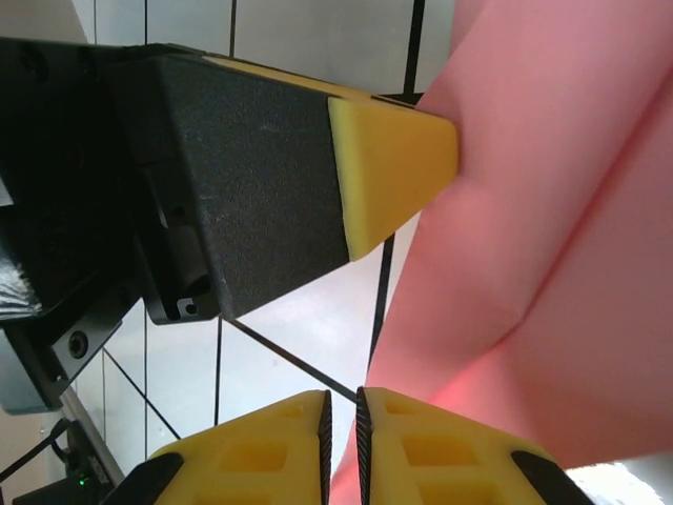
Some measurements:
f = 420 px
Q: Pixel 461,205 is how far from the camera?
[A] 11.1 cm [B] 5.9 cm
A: A
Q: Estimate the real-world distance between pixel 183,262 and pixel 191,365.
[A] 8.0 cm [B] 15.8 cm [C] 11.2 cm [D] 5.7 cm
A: B
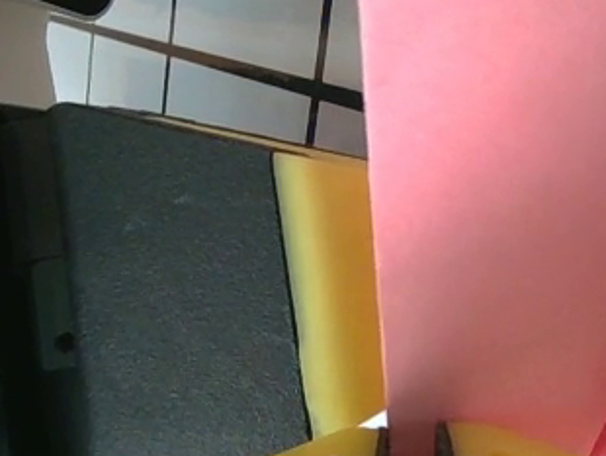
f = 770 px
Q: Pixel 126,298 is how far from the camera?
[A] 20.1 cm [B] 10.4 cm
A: B
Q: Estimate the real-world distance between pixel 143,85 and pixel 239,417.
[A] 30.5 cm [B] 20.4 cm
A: B
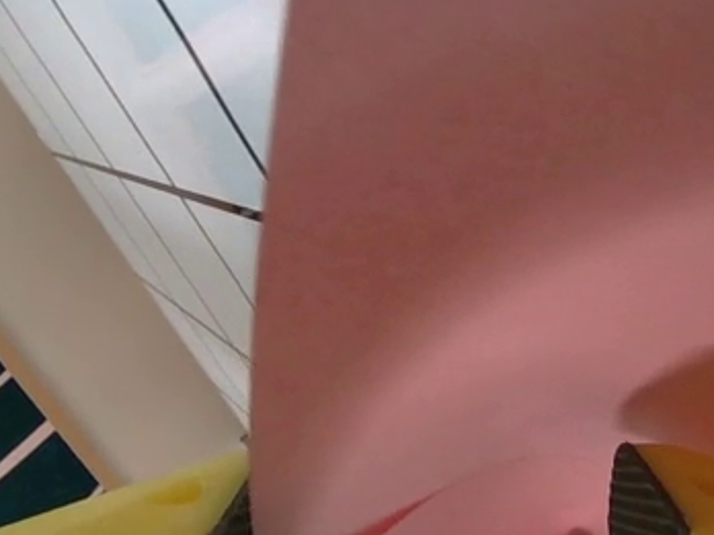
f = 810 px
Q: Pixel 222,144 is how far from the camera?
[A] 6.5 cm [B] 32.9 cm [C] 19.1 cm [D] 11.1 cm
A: C
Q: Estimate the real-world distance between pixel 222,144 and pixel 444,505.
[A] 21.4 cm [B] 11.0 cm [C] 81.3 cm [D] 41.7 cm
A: B
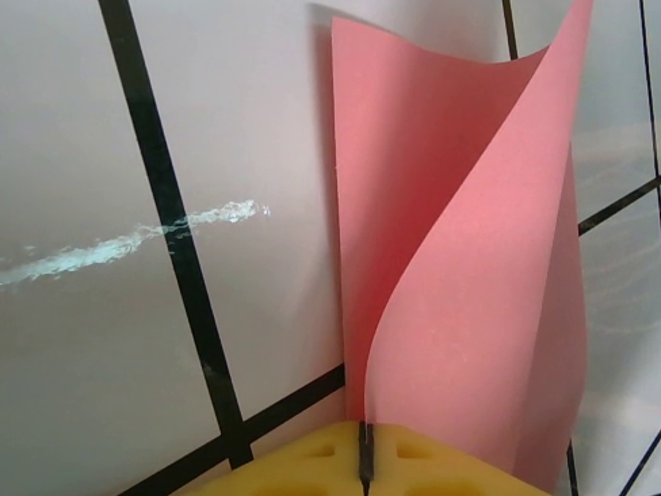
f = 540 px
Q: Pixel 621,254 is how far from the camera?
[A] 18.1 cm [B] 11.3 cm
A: A
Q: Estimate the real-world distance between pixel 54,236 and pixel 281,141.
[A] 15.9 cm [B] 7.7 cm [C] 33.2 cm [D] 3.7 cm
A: D
